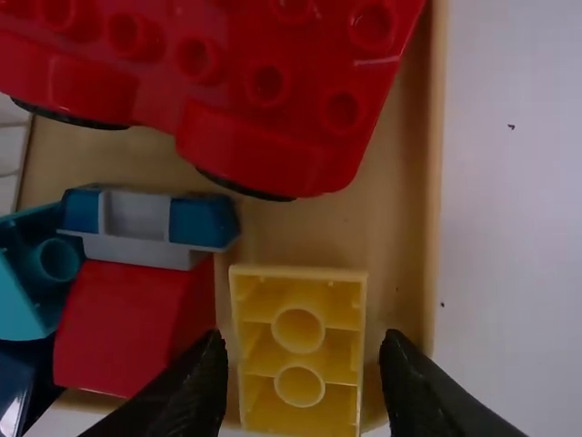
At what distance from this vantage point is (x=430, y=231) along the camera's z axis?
8.7 cm

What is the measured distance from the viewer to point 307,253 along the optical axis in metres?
0.10

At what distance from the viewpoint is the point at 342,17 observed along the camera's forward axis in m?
0.07

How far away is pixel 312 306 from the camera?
8.5 centimetres

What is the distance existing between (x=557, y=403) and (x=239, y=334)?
97mm

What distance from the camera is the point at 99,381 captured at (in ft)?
0.29

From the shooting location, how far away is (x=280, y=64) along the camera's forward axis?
0.227 feet

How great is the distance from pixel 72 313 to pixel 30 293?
1.0 centimetres

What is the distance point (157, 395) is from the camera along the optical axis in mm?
61

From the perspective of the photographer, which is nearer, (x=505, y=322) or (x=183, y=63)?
(x=183, y=63)

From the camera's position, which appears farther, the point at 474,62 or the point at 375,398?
the point at 375,398

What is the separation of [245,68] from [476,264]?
79mm

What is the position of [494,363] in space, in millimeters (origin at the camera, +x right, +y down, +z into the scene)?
(58, 42, 105)

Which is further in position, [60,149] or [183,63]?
[60,149]

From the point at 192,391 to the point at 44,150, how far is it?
8.8 centimetres

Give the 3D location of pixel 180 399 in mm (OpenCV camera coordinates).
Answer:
(-21, 32, 63)

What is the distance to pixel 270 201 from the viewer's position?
0.334 feet

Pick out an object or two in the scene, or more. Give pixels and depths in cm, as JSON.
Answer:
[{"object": "yellow plastic block", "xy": [300, 358], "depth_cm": 8.9}]
